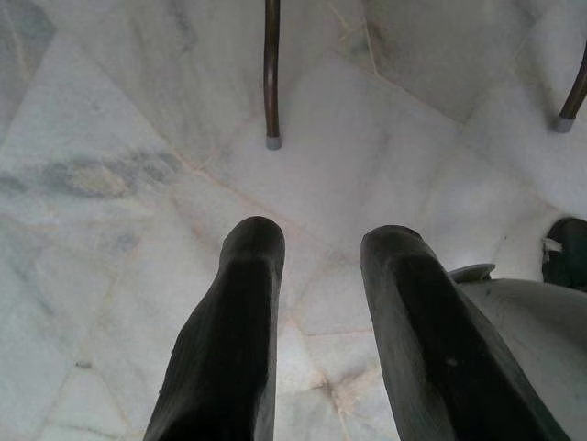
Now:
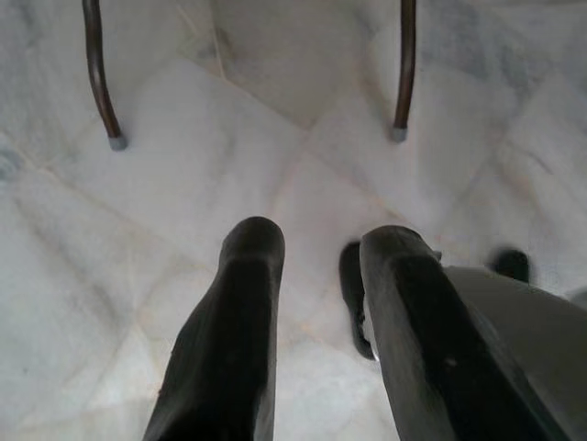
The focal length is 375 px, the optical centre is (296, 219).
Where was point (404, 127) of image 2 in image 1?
[572, 117]
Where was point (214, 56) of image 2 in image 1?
[366, 52]
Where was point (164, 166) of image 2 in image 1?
[317, 164]
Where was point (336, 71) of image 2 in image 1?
[492, 61]
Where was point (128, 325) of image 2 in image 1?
[283, 320]
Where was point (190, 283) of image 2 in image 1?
[343, 279]
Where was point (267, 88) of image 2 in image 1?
[420, 82]
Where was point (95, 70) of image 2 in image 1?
[270, 72]
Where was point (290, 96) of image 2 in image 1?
[444, 89]
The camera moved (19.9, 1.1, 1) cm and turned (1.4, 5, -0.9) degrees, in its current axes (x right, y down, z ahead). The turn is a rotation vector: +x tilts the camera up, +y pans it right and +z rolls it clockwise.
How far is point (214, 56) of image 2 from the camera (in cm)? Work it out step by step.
Same point in image 1: (366, 52)
Lens distortion: small
With the camera's turn undone = (366, 52) rotated by (-1.4, -5, 0.9) degrees = (335, 66)
Shift in x = 335 - 214 = 121 px
Pixels from centre = 335 - 296 = 39 px
Depth = (focal length * move right - pixels from centre * move ahead) / shift = (375 * 19.9 - 39 * 1) / 121 = (7462.5 - 39) / 121 = 7423.5 / 121 = 61.4 cm
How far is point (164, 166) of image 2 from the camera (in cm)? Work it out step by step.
Same point in image 1: (317, 164)
Lens distortion: small
With the camera's turn undone = (317, 164) rotated by (-1.4, -5, 0.9) degrees = (285, 173)
Shift in x = 285 - 164 = 121 px
Pixels from centre = 285 - 296 = -11 px
Depth = (focal length * move right - pixels from centre * move ahead) / shift = (375 * 19.9 - (-11) * 1) / 121 = (7462.5 - (-11)) / 121 = 7473.5 / 121 = 61.8 cm
